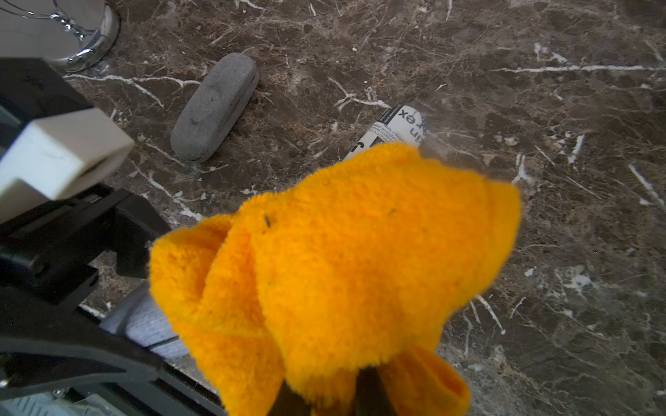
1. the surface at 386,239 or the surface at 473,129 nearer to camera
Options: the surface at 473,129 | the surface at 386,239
the surface at 386,239
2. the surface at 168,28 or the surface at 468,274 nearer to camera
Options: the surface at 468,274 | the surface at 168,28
the surface at 468,274
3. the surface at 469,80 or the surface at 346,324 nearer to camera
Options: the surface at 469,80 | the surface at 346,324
the surface at 346,324
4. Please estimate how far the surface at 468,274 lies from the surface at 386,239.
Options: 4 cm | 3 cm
3 cm
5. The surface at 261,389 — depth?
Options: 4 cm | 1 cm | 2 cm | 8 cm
8 cm
